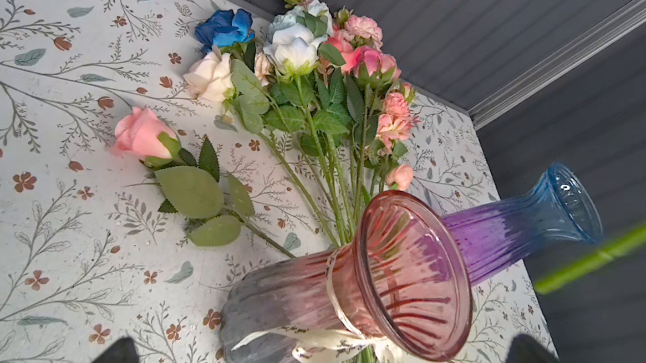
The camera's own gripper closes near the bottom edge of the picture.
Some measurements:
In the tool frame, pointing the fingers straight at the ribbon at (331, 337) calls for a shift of 0.008 meters right and 0.129 meters down.
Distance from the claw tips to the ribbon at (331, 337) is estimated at 0.167 meters.
